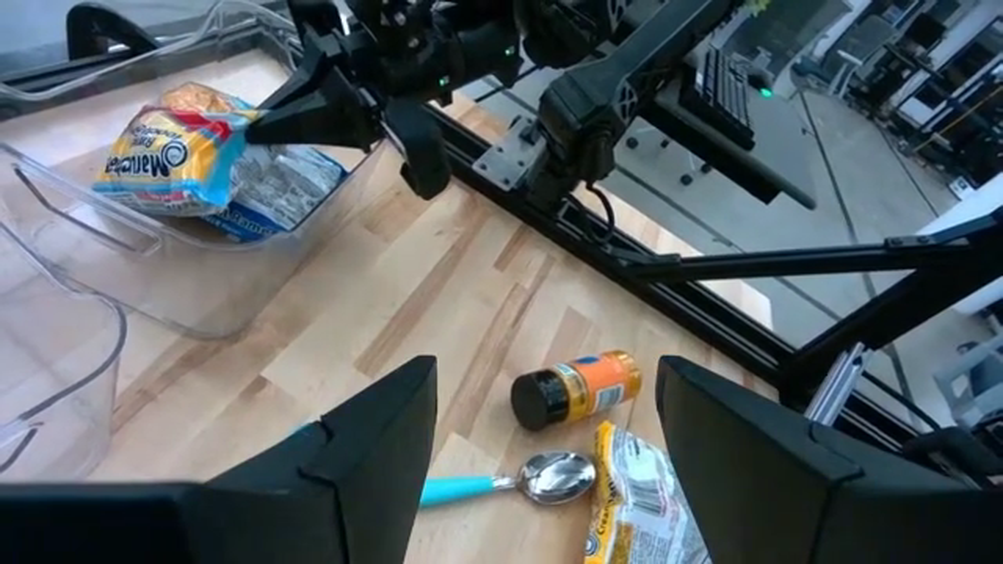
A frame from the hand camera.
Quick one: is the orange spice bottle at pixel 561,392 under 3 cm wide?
No
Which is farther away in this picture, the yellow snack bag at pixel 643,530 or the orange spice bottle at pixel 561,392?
My answer is the orange spice bottle.
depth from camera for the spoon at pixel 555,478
36.5 cm, roughly.
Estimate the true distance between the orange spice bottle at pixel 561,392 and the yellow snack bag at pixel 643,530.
Somewhere around 10.8 cm.
